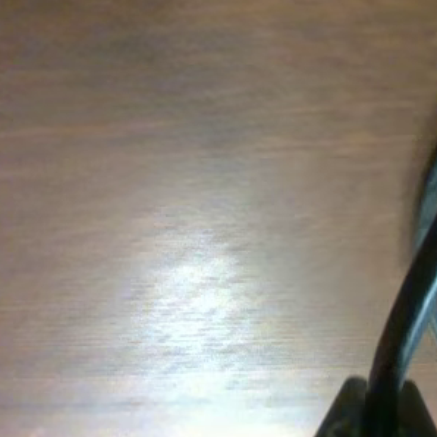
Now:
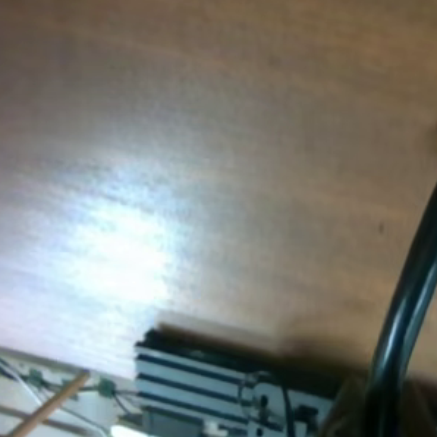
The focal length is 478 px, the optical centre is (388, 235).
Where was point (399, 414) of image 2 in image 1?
on the gripper
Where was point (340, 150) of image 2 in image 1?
out of view
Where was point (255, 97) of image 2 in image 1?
out of view
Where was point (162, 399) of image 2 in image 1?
out of view
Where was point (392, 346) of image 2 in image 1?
moved
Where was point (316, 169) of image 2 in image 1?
out of view
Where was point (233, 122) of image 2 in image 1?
out of view
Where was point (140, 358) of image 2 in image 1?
out of view
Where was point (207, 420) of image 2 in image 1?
out of view
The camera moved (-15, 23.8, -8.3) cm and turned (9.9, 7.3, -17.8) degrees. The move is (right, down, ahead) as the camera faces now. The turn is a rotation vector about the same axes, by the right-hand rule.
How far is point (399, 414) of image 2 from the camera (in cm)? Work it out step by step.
Match in image 1: it moves with the camera, so can't triangulate
Depth ≈ 7.7 cm
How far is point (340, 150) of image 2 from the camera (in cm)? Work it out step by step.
Match in image 1: out of view, so can't triangulate
Depth ≈ 31.1 cm
